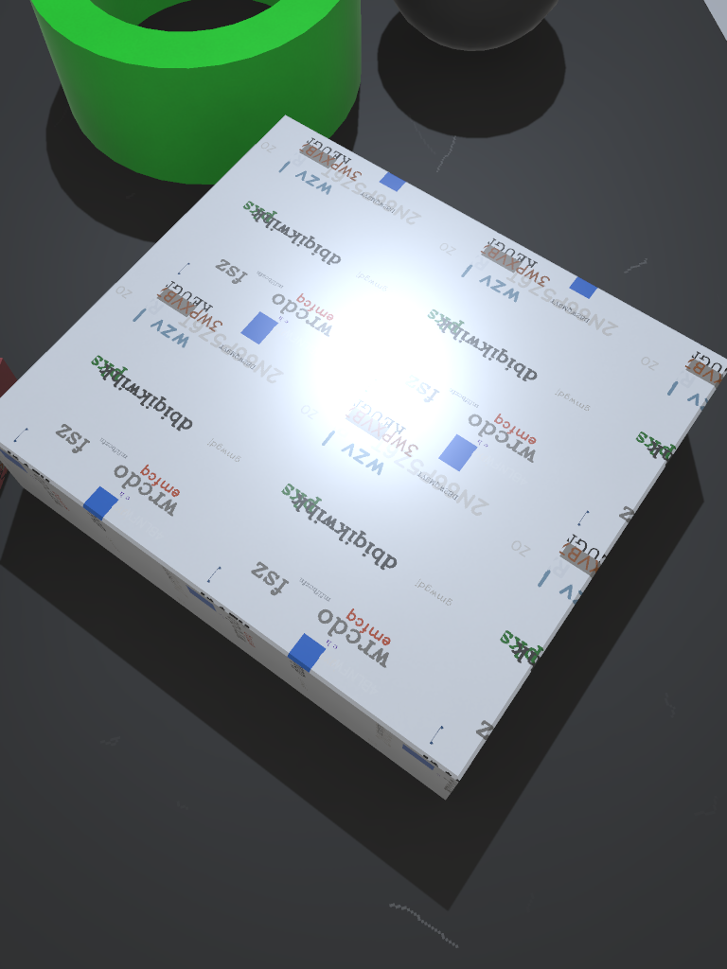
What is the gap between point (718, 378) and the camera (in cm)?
23.8

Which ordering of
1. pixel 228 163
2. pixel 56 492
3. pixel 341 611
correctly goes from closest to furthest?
pixel 341 611
pixel 56 492
pixel 228 163

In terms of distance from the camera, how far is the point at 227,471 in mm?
228

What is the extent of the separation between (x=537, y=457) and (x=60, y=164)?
200 mm

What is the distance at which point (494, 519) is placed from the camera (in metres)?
0.223

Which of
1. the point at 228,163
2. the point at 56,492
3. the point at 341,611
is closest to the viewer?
the point at 341,611

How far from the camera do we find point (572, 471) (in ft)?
0.748

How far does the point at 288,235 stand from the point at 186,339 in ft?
0.139

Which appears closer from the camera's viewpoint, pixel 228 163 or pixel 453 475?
pixel 453 475

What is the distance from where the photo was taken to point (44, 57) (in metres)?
0.340

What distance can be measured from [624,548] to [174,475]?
125 mm

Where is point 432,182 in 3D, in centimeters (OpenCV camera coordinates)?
(2.3, -10.2, 31.5)

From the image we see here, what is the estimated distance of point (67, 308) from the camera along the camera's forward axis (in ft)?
0.968

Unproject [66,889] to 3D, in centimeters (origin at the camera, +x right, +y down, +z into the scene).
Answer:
(-7.2, 9.8, 22.6)

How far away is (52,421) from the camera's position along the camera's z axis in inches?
9.23

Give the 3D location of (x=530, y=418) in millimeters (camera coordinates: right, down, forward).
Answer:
(42, -16, 234)

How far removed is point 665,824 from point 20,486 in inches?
7.74

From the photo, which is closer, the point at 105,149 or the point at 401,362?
the point at 401,362

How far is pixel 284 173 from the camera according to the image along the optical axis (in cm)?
26.7

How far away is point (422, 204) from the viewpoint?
26.2cm

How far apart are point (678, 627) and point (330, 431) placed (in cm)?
10.8

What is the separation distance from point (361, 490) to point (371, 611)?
0.030 m

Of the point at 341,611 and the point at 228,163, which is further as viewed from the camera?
the point at 228,163
